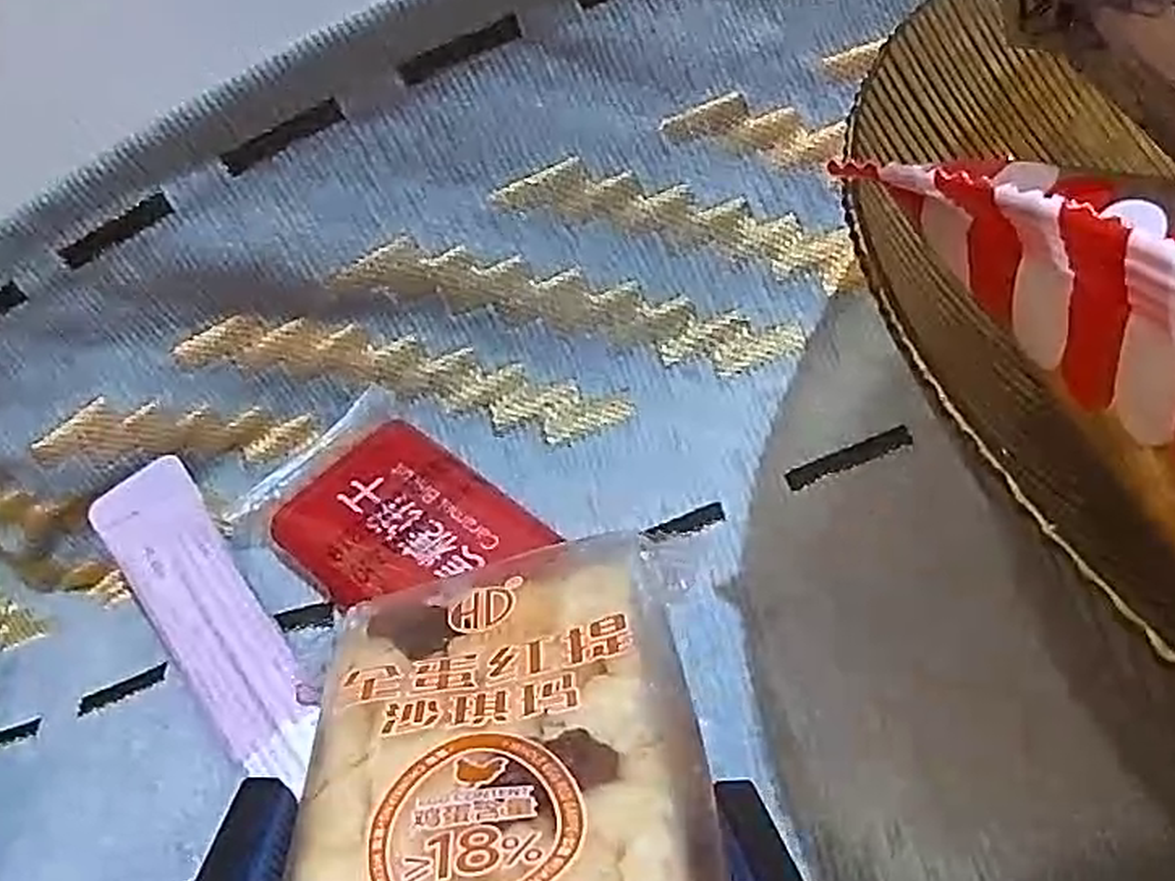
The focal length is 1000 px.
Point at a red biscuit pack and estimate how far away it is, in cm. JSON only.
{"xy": [410, 523], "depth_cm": 19.3}
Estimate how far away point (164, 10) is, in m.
0.23
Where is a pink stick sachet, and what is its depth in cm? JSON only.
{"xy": [216, 604], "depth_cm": 19.1}
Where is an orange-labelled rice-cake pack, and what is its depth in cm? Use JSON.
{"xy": [499, 863], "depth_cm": 10.1}
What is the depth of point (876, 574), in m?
0.17
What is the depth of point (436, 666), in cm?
12.6
